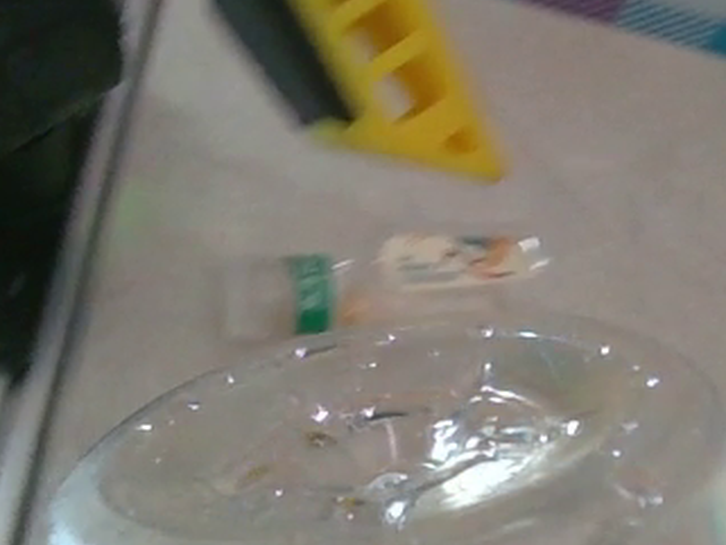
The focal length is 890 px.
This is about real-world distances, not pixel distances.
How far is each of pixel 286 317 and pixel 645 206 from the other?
27.5 centimetres

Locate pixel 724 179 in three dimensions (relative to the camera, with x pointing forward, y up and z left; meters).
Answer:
(0.608, 0.065, -0.254)

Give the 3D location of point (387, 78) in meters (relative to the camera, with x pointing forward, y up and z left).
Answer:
(0.154, 0.033, -0.005)

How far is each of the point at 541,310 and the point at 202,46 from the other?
0.259 meters

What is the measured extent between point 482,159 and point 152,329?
0.310 m

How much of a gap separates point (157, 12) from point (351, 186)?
6.47 inches

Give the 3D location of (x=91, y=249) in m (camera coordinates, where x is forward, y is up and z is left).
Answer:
(0.462, 0.011, 0.136)

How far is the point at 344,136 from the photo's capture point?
15.4 cm

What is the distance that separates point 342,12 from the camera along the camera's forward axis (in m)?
0.144

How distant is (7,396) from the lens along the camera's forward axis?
1.349 feet

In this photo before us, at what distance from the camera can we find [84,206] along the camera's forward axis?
0.473 meters

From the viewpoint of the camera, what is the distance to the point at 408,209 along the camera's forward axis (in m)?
0.525

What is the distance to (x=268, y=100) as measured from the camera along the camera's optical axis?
543mm

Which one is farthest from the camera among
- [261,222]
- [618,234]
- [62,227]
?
[618,234]

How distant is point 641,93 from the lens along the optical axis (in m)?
0.635

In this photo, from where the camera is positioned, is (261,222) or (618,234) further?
(618,234)

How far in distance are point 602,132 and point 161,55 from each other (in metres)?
0.290

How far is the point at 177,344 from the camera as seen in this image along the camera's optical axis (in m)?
0.444

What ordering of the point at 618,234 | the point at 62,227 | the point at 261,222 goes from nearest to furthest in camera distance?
the point at 62,227 < the point at 261,222 < the point at 618,234

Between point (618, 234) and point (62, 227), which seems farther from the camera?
point (618, 234)

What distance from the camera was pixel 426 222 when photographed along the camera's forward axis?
1.715ft

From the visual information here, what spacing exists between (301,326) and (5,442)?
140mm
